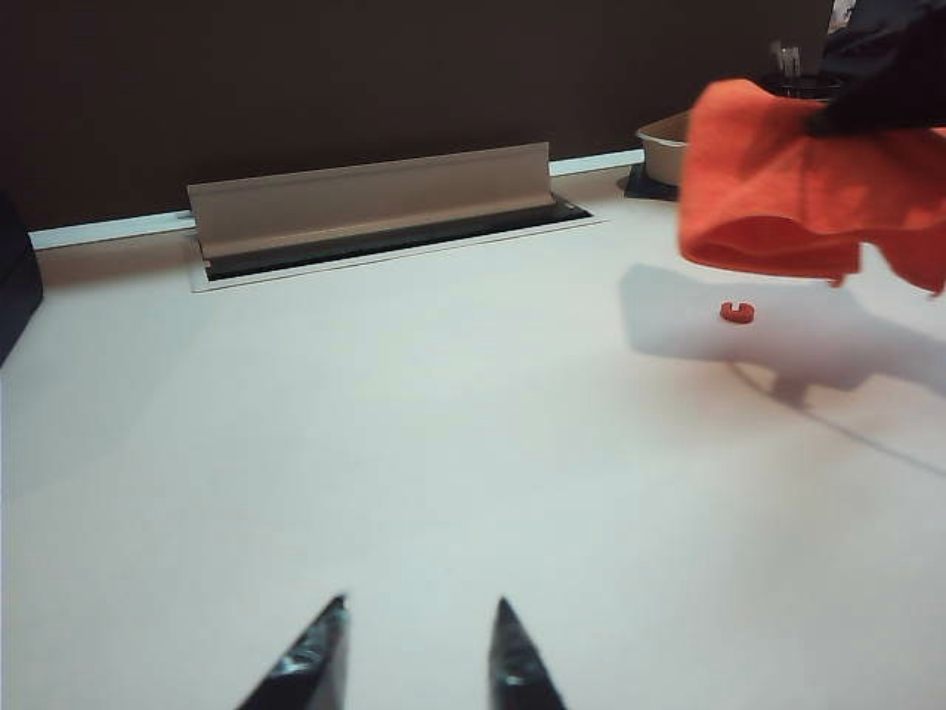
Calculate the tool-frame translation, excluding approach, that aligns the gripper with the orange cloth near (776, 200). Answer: right: 0.173 m, down: 0.029 m
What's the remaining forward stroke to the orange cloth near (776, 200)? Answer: about 0.318 m
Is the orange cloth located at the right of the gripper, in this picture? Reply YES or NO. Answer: YES
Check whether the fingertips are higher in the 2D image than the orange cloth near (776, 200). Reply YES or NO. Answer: NO
